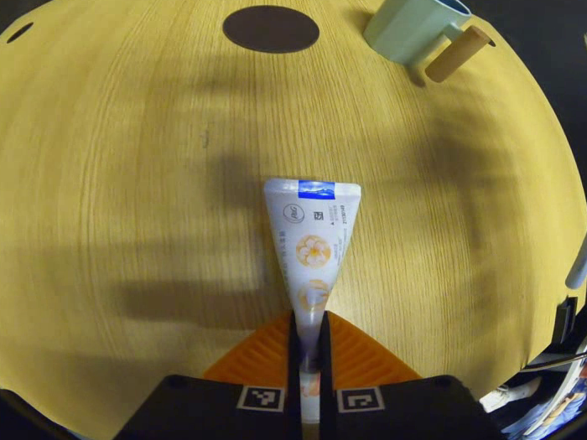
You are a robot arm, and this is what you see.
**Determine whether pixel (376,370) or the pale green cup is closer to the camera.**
Pixel (376,370), by the look of it.

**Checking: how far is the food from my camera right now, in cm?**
The camera can't see the food from here.

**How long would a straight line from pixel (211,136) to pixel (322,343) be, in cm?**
Roughly 17.1 centimeters.

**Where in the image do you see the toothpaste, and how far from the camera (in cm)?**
(313,245), 12.3 centimeters

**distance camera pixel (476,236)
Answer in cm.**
Close to 22.0 centimeters.

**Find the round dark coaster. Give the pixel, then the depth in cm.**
(271,29), 21.8 centimeters

